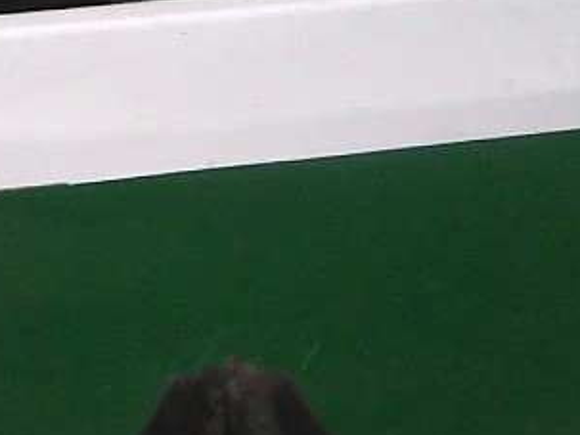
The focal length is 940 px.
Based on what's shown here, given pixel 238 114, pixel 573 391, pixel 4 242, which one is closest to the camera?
pixel 573 391

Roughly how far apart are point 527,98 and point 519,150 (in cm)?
11.4

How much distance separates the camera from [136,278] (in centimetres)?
35.9

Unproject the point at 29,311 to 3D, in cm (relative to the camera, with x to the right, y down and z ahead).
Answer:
(-9.9, 3.6, 35.0)

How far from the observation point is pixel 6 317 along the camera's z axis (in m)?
0.35

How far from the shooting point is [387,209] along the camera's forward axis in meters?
0.38

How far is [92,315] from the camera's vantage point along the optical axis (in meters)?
0.35

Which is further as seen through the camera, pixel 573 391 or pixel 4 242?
pixel 4 242

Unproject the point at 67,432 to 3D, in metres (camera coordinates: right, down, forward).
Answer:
(-0.078, 0.075, 0.326)

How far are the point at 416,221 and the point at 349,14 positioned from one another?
19.2cm

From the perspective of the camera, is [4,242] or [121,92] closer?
[4,242]

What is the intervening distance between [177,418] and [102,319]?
0.844 ft

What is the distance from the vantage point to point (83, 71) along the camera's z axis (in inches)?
19.69

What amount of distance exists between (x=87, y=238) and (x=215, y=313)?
0.06 m

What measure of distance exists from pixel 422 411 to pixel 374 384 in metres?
0.02

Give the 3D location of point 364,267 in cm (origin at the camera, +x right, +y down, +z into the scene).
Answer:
(2.9, 1.9, 36.4)

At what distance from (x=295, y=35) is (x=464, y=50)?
9.1 cm

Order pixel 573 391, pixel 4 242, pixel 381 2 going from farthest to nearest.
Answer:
pixel 381 2, pixel 4 242, pixel 573 391

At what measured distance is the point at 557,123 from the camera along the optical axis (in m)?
0.49

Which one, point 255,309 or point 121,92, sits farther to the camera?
point 121,92

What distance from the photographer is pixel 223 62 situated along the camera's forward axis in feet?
1.66

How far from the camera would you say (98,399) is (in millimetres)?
333

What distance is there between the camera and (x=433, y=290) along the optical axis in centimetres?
35.9
